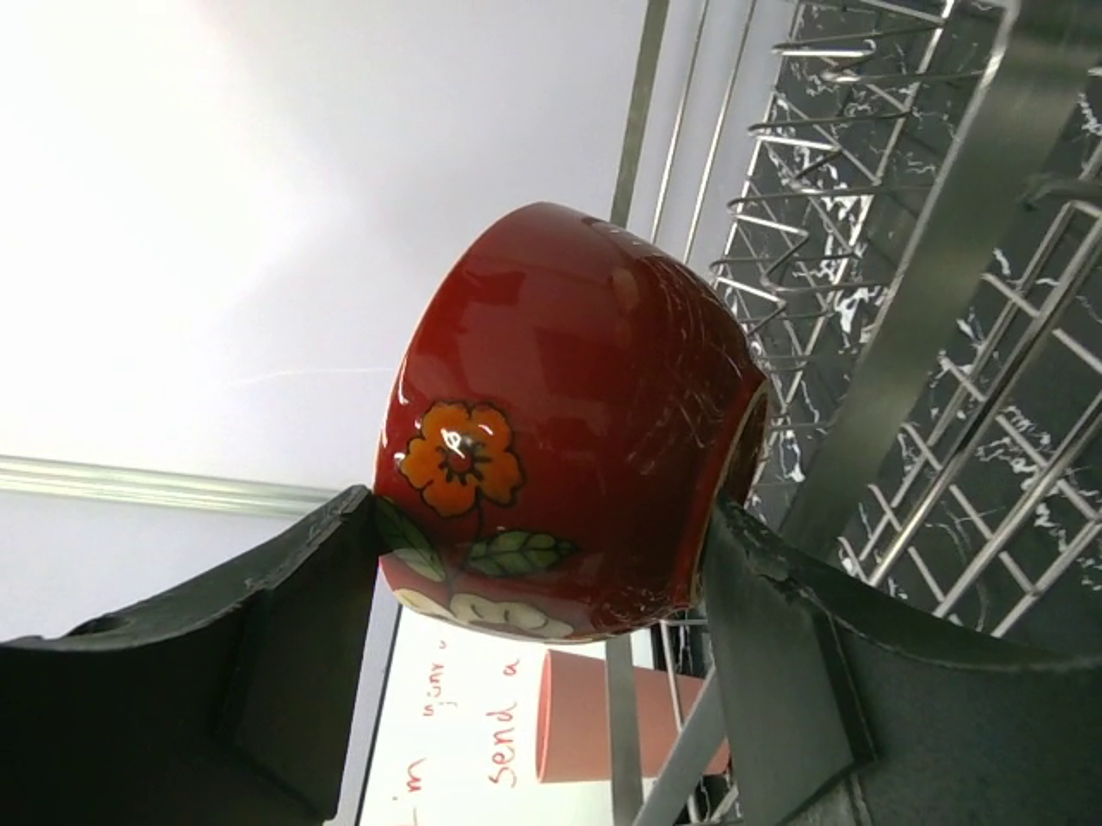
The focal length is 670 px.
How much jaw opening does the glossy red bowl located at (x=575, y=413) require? 8cm
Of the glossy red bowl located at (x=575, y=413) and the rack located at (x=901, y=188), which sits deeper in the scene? the rack
